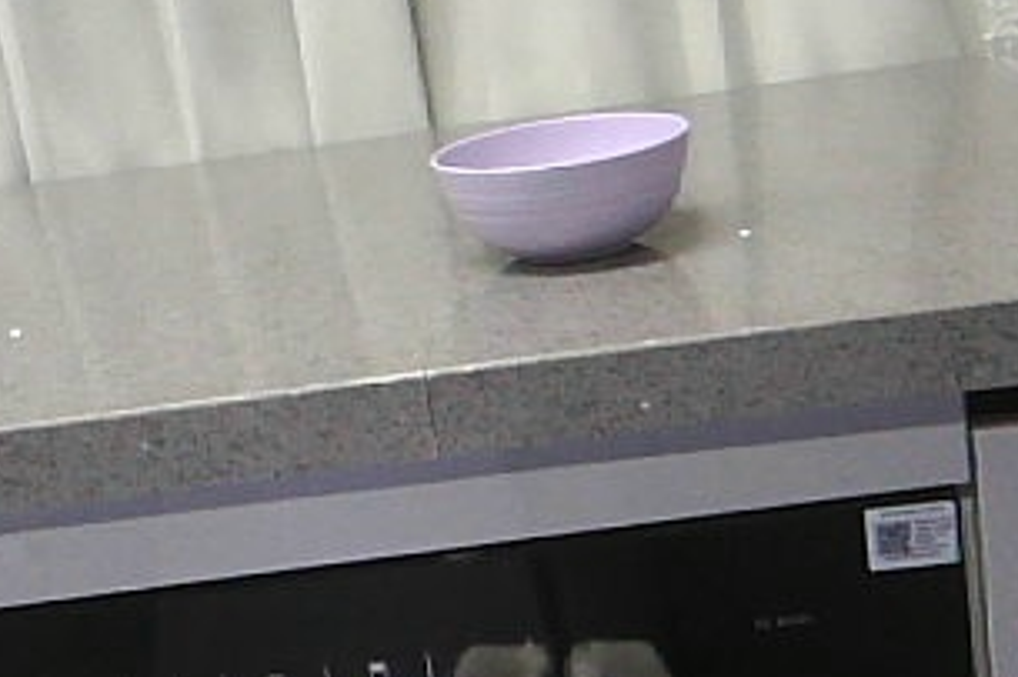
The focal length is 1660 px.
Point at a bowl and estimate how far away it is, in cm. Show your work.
Position in the image: (552, 188)
Opposite edges: (451, 205), (682, 172)
Size in pixels = sqrt((682 - 451)**2 + (205 - 172)**2) = 233 px
Actual size ~ 11.4 cm
Depth = focal length * actual size / size in pixels = 1660 * 11.4 / 233 = 81.2 cm
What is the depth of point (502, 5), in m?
1.296
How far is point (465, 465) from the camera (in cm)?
71.5
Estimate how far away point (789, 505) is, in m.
0.728
